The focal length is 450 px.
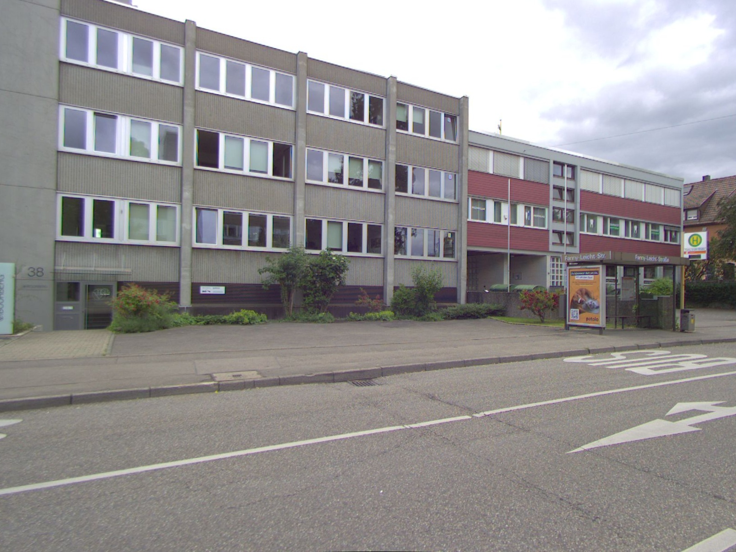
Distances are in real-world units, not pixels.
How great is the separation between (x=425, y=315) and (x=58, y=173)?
631 inches

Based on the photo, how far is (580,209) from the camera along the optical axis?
106ft

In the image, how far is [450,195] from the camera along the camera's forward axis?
26.6 meters

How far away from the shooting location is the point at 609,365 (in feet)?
29.8

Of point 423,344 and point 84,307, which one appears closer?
point 423,344

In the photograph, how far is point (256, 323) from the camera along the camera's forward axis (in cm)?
1616

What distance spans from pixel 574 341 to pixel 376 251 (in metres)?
13.0

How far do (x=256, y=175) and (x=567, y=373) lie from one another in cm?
1645

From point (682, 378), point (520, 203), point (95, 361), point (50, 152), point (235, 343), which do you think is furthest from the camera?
point (520, 203)

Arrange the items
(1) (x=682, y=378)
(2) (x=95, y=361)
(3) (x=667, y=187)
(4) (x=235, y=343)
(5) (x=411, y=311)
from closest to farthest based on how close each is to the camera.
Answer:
1. (1) (x=682, y=378)
2. (2) (x=95, y=361)
3. (4) (x=235, y=343)
4. (5) (x=411, y=311)
5. (3) (x=667, y=187)

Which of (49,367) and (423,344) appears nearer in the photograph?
(49,367)

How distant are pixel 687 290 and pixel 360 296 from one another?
31.4 meters

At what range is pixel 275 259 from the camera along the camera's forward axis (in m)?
21.1

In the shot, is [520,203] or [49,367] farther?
[520,203]

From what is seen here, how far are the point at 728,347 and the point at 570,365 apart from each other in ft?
20.3

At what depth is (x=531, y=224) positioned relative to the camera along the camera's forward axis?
98.9ft

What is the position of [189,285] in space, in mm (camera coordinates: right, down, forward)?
(-7518, 390, 19377)

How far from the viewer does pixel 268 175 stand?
68.6 ft

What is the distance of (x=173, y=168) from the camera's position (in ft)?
62.7

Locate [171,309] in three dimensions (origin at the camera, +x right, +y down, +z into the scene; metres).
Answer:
(-7.40, 1.23, 17.33)

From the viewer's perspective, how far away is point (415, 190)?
25.1 metres

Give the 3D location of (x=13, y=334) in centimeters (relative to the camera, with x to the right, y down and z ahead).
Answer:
(-913, 145, 1193)

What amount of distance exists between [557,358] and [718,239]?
33.4m
